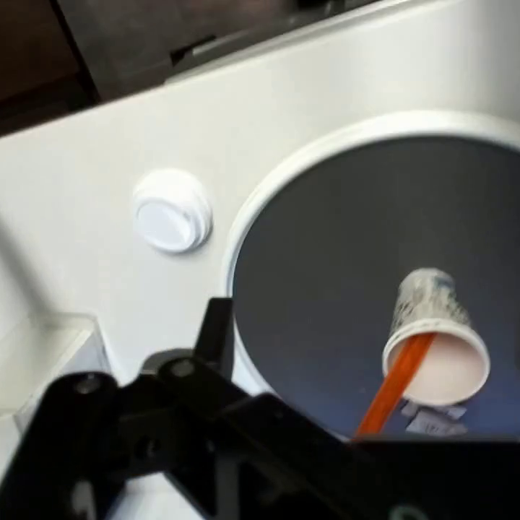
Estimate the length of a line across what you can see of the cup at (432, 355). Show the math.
True size ≈ 12.8 cm
Endpoints: (399, 287), (455, 402)
Size in the image = √((455 − 399)² + (402 − 287)²) = 128 px
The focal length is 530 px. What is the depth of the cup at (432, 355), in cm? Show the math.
Distance = focal length × true size ÷ size in the image = 530 × 12.8 ÷ 128 = 53.0 cm
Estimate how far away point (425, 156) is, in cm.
50.0
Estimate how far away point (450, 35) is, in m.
0.46
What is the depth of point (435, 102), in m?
0.49
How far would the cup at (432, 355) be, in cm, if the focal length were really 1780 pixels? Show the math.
Distance = focal length × true size ÷ size in the image = 1780 × 12.8 ÷ 128 = 178.0 cm
